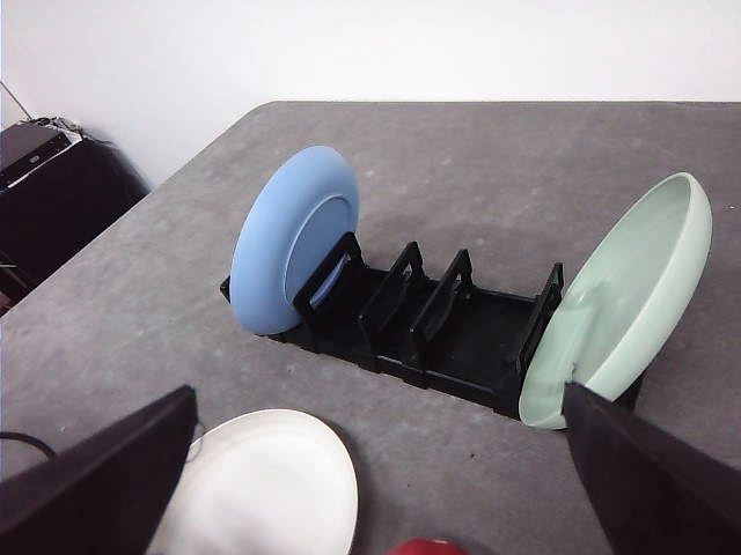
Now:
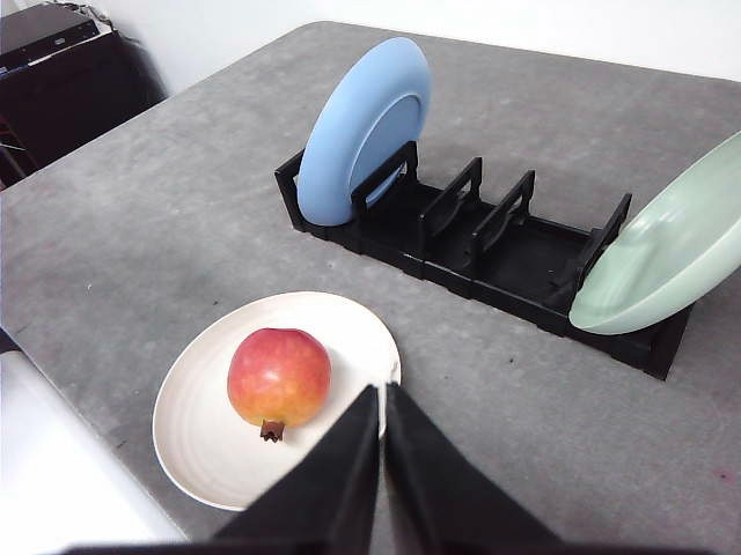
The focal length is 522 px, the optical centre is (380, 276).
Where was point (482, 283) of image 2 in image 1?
[433, 373]
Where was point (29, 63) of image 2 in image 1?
[9, 185]
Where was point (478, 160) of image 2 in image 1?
[413, 244]
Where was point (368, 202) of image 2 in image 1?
[314, 303]
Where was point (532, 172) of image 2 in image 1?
[463, 250]
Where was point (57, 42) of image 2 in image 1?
[32, 160]
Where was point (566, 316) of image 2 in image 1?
[517, 403]
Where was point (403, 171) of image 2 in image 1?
[348, 259]
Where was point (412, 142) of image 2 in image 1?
[349, 233]
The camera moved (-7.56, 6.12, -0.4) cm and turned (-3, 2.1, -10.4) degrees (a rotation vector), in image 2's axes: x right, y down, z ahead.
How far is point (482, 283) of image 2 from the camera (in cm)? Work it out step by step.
In image 1: (433, 373)
Lens distortion: small
With the camera's turn undone = (433, 373) rotated by (3, -2.1, 10.4) degrees = (398, 351)
Disparity in x = 398 - 482 = -84 px
Pixels from centre = 398 - 380 = 18 px
Depth = (focal length * move right - pixels from centre * move ahead) / disparity = (522 * (-7.56) - 18 * (-0.4)) / (-84) = (-3946.32 - (-7.2)) / (-84) = -3939.12 / (-84) = 46.9 cm
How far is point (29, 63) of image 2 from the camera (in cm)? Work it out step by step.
In image 1: (9, 185)
Lens distortion: small
With the camera's turn undone = (9, 185) rotated by (3, -2.1, 10.4) degrees = (0, 83)
Disparity in x = 0 - 29 = -29 px
Pixels from centre = 0 - 380 = -380 px
Depth = (focal length * move right - pixels from centre * move ahead) / disparity = (522 * (-7.56) - (-380) * (-0.4)) / (-29) = (-3946.32 - 152) / (-29) = -4098.32 / (-29) = 141.3 cm
